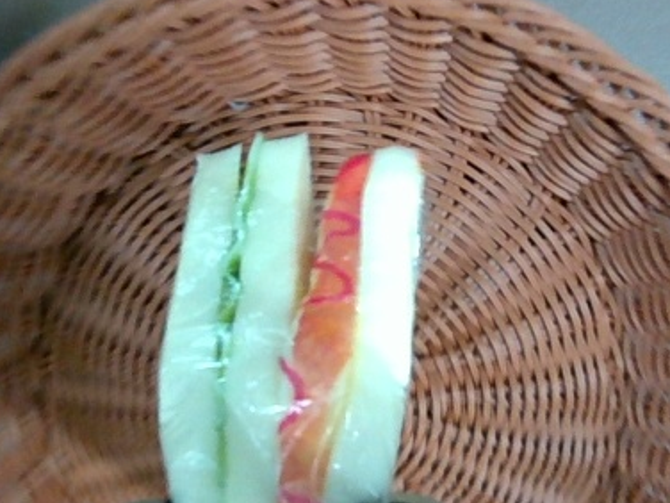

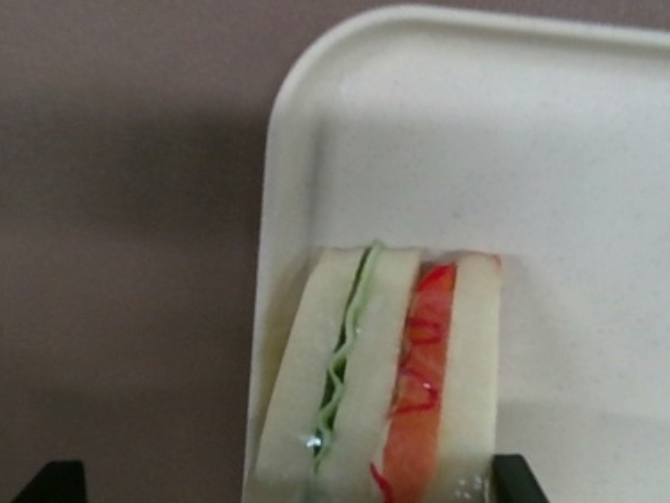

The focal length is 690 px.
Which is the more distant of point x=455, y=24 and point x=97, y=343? Point x=97, y=343
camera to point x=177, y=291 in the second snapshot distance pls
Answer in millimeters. 199 millimeters
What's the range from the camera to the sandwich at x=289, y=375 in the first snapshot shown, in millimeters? 124 millimeters
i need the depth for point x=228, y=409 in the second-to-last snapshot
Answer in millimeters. 124 millimeters
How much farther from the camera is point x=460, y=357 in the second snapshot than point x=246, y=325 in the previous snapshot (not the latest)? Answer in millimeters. 30 millimeters
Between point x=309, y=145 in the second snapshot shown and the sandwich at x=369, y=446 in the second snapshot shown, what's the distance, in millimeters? 77 millimeters
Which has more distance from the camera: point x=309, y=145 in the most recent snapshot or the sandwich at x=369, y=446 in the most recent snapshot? Point x=309, y=145 in the most recent snapshot
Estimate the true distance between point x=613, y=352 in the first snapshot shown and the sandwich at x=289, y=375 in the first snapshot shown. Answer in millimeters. 163 millimeters
